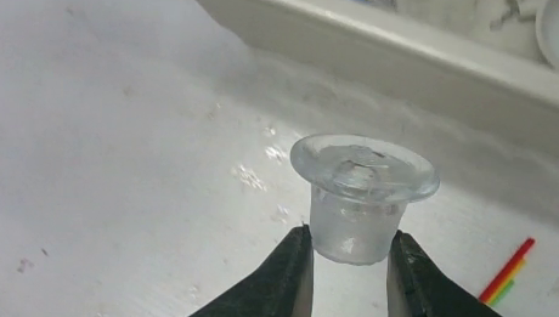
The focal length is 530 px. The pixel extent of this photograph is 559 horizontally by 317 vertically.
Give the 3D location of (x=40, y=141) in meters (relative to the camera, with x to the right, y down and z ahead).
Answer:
(-0.157, -0.011, 0.380)

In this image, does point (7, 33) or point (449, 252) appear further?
point (7, 33)

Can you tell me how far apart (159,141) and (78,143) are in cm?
5.6

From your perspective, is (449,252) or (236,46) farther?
(236,46)

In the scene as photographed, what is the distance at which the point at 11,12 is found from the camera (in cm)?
40.7

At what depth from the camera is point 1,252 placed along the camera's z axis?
0.368m

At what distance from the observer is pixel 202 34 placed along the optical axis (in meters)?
0.371

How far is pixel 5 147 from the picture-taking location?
384 millimetres

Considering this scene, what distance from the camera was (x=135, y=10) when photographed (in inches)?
15.21

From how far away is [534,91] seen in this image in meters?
0.174

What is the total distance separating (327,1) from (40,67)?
0.267 metres

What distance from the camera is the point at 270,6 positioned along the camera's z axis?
203 mm

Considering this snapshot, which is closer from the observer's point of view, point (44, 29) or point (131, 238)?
point (131, 238)

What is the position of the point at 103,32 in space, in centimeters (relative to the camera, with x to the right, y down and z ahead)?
(-11.8, -8.7, 38.8)

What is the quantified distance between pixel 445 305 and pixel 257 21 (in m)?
0.213

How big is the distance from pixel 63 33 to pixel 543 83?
0.331 metres

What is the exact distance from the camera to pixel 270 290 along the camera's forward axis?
9.7 centimetres

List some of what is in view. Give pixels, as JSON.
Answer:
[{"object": "large beige plastic tub", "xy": [457, 85]}]
